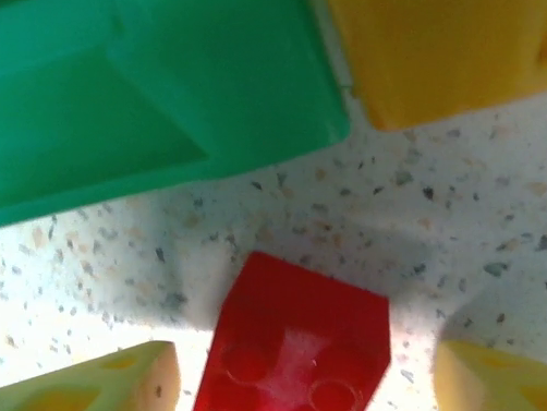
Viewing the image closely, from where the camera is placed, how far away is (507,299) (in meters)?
0.084

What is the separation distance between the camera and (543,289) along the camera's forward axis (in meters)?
0.081

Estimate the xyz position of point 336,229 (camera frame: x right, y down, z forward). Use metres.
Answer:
(0.013, 0.005, 0.087)

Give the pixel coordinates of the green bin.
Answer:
[166,80]

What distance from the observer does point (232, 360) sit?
7.5 cm

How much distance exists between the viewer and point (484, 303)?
8.5cm

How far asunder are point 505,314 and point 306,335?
0.043 meters

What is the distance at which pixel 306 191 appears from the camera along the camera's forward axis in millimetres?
85

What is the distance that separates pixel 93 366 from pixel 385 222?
0.061m

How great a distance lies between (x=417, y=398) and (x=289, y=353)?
41mm

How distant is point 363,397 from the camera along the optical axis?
2.97 inches

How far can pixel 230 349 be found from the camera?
0.247 feet

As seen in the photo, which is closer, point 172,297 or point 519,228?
point 519,228

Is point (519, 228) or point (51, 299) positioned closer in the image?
point (519, 228)

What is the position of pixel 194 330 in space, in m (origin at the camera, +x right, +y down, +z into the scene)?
(-0.019, 0.030, 0.104)

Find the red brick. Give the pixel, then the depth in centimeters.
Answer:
(295,348), 7.7 centimeters

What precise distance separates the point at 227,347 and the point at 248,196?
0.030 m

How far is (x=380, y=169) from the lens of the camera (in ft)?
0.262
